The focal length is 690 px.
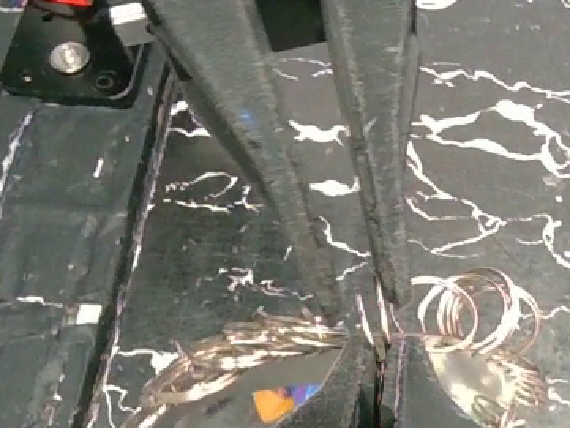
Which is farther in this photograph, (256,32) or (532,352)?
(532,352)

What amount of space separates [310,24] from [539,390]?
0.20 meters

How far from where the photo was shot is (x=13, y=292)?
13.72 inches

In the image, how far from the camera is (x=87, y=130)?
0.39 metres

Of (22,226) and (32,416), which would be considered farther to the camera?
(22,226)

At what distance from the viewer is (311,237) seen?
14.5cm

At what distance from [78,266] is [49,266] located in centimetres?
1.3

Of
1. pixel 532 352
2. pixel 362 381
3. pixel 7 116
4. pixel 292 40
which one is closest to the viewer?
pixel 362 381

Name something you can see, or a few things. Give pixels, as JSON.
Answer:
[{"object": "keyring", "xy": [479, 307]}]

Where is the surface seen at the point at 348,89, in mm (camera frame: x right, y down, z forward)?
(13, -24, 136)

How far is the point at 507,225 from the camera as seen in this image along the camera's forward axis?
1.104 ft

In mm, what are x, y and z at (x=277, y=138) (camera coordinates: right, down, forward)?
(-1, -15, 138)

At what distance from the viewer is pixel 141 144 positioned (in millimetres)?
380

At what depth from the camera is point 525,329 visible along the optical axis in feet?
1.02

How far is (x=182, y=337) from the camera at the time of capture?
1.072ft

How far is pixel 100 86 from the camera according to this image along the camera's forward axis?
15.50 inches

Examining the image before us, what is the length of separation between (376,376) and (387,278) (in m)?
0.04

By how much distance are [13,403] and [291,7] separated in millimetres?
233
